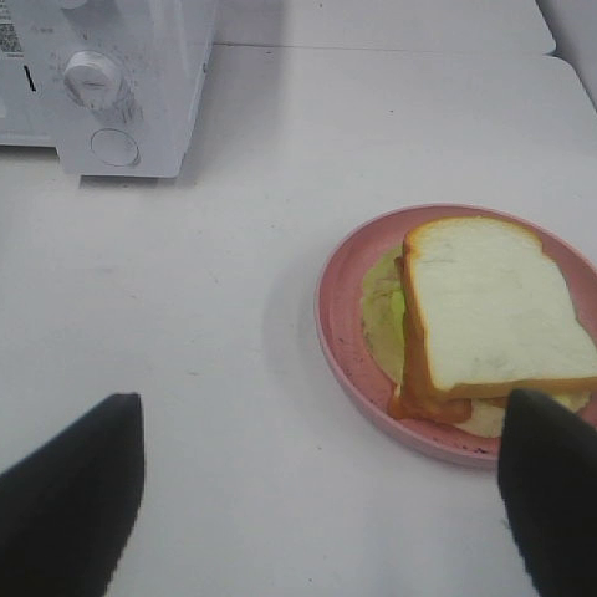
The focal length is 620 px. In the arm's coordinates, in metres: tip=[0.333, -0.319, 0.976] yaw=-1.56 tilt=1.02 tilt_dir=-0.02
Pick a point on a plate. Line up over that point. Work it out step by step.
Plate: at (346, 305)
Going straight down, the gripper lands: below the picture
Offset right in the picture ≈ 0.034 m
Offset up in the picture ≈ 0.199 m
Picture right, in the arm's axes = (cos(yaw), sin(yaw)) = (cos(-1.56), sin(-1.56)) = (0.011, -1.000)
Picture up, in the arm's axes = (-sin(yaw), cos(yaw)) = (1.000, 0.011)
Move = offset right × picture right + offset up × picture up = 0.034 × (0.011, -1.000) + 0.199 × (1.000, 0.011) = (0.199, -0.032) m
New position = tip + move = (0.333, -0.319) + (0.199, -0.032) = (0.532, -0.351) m
Distance to move = √(0.199² + (-0.032)²) = 0.202 m
Lined up already (within 0.02 m)? 0.202 ≥ 0.02, so no
